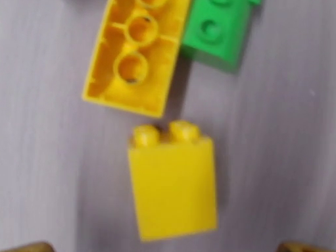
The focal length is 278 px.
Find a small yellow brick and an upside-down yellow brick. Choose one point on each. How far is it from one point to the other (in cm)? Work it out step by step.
Small yellow brick: pixel (173, 187), depth ~ 10.3 cm
Upside-down yellow brick: pixel (140, 35), depth ~ 10.9 cm
Gap in the image plane ~ 6.2 cm
Depth gap = 10.9 - 10.3 = 0.6 cm
Distance = sqrt(gap in the image plane**2 + depth gap**2) = sqrt(6.2**2 + 0.6**2) = 6.2 cm
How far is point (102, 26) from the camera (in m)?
0.098
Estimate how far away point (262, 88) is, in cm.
13.7
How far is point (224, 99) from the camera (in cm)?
13.5
